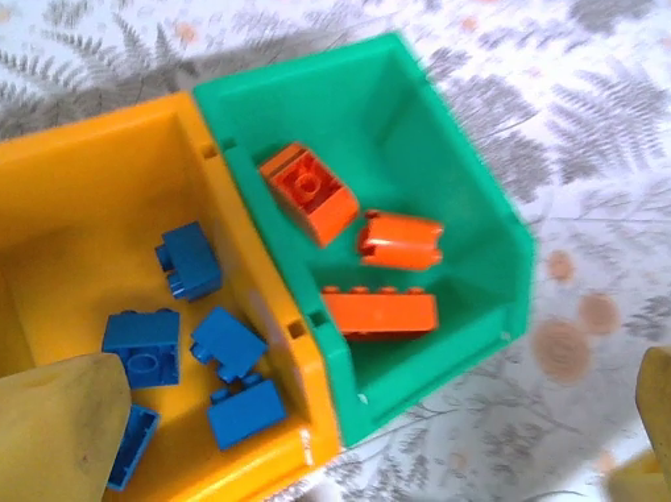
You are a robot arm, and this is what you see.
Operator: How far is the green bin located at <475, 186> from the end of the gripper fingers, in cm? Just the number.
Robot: 18.5
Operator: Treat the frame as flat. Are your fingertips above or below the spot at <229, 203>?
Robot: below
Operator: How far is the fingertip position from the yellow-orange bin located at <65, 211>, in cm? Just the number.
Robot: 22.9
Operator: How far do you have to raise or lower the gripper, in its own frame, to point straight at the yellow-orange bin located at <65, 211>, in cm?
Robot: 5.2 down
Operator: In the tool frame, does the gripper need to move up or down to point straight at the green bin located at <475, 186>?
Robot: down
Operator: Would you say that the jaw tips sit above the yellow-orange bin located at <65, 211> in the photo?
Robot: no
